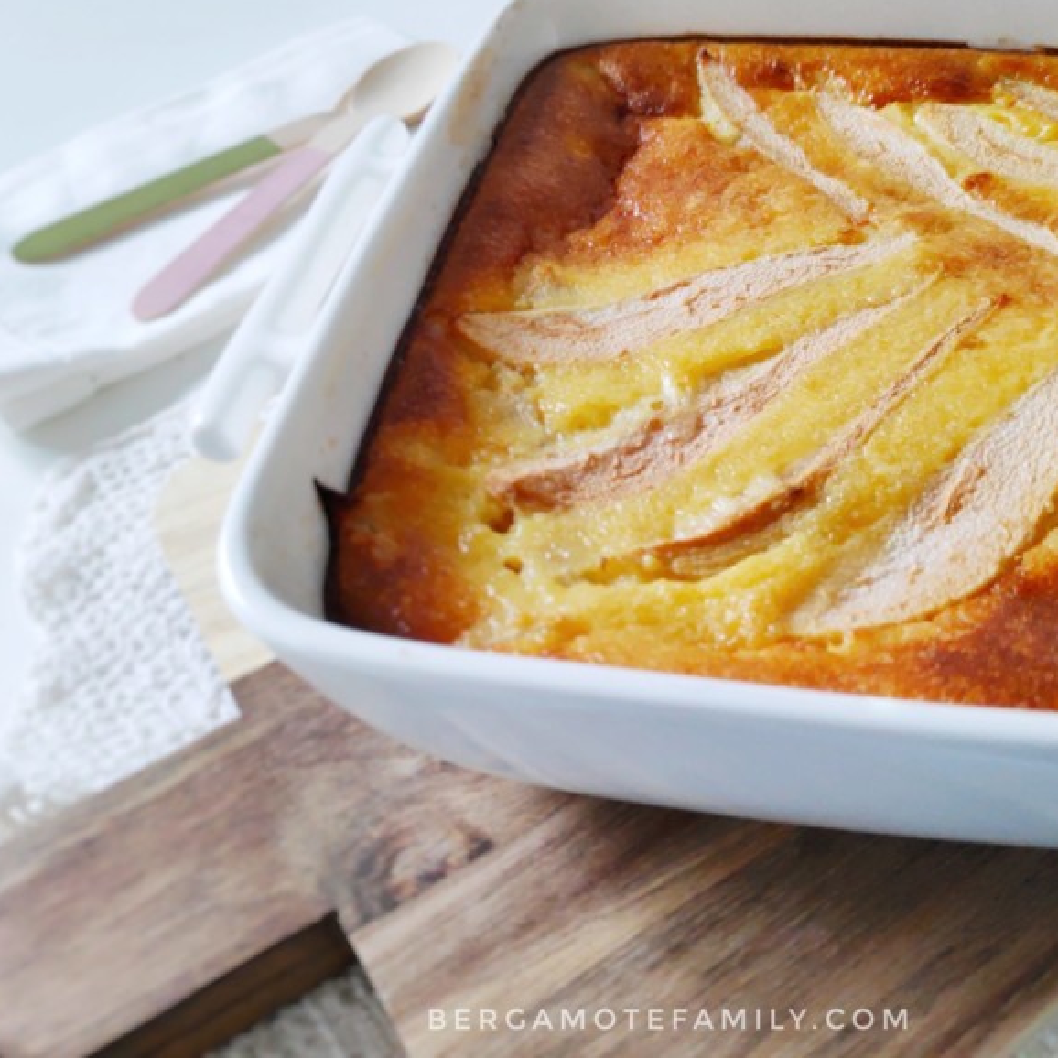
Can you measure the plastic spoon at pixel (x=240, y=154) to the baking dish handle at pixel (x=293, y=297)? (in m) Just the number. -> 0.170
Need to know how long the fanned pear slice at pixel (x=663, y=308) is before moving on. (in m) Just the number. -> 0.085
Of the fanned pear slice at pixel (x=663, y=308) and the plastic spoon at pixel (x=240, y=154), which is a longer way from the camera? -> plastic spoon
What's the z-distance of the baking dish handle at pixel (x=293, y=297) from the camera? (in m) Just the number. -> 0.348
